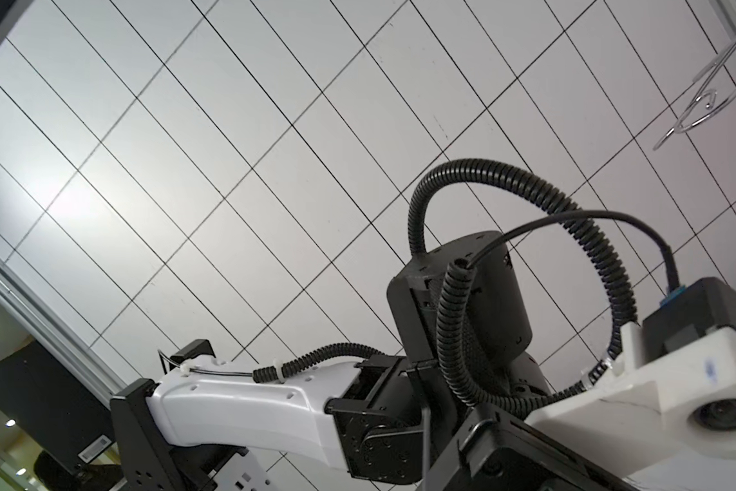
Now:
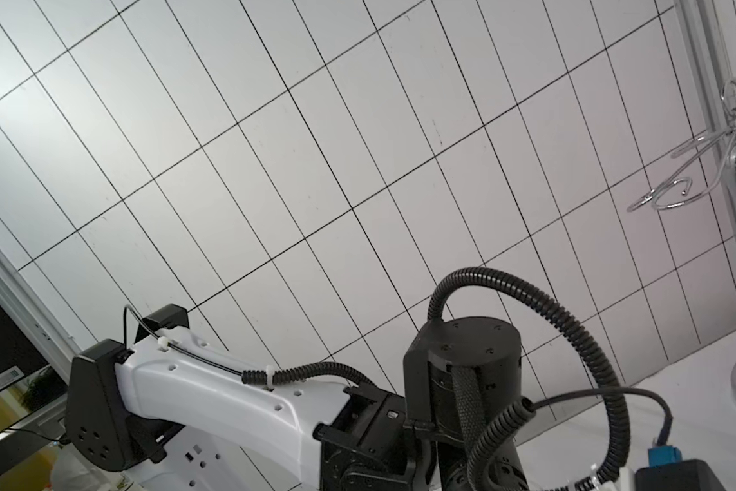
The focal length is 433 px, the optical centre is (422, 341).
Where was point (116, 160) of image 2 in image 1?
[154, 229]
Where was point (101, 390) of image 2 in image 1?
[139, 427]
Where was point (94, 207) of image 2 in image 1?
[143, 276]
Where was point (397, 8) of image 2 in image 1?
[380, 18]
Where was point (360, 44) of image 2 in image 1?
[350, 63]
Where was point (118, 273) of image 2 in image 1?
[171, 332]
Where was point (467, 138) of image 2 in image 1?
[472, 125]
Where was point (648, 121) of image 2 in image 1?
[663, 56]
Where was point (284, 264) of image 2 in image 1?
[316, 291]
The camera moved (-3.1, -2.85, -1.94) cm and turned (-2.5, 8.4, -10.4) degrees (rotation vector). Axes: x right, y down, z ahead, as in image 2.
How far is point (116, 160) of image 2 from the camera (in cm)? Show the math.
Match in image 1: (154, 229)
Lens distortion: small, but non-square pixels can throw off triangulation
Depth by eye ≈ 59.0 cm
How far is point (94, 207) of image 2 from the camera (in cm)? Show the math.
Match in image 1: (143, 276)
Lens distortion: small, but non-square pixels can throw off triangulation
Depth by eye ≈ 60.4 cm
